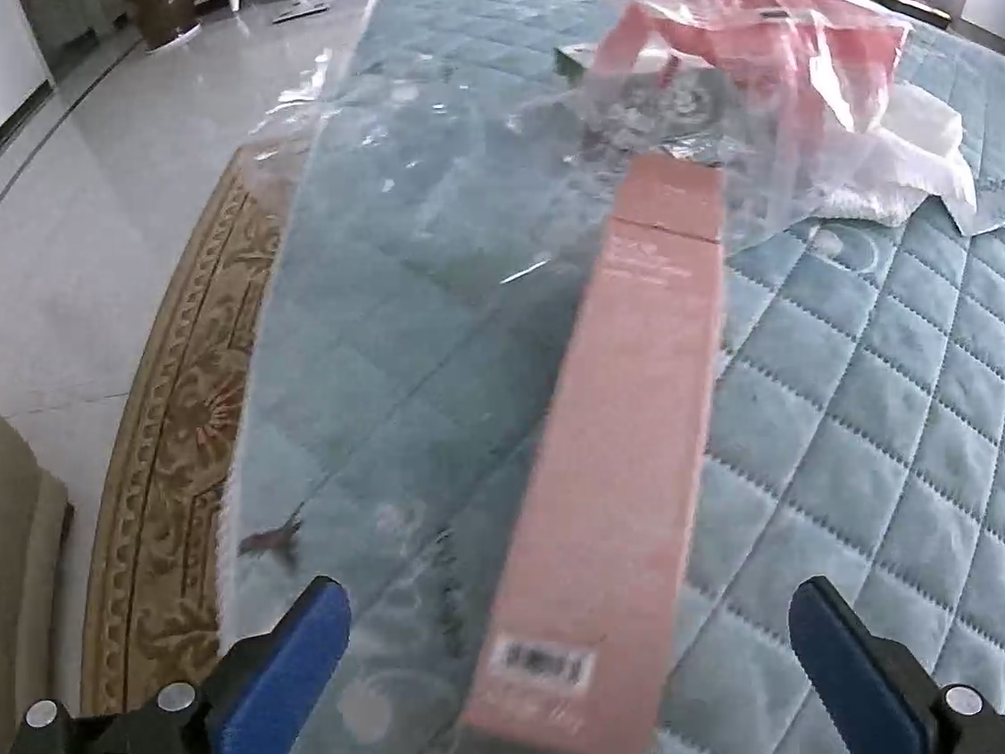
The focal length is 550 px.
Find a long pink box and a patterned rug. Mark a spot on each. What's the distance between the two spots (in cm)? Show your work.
Long pink box: pixel (619, 457), depth ≈ 12.2 cm
Patterned rug: pixel (172, 413), depth ≈ 70.3 cm
Offset across the image ≈ 62.0 cm
Depth offset = 70.3 − 12.2 = 58.1 cm
Straight-line distance = √(offset across the image² + depth offset²) = √(62.0² + 58.1²) = 85.0 cm
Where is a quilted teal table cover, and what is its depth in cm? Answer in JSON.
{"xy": [958, 396], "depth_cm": 17.5}
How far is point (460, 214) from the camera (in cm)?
21.1
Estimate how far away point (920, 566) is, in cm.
14.6
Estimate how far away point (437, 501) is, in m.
0.155
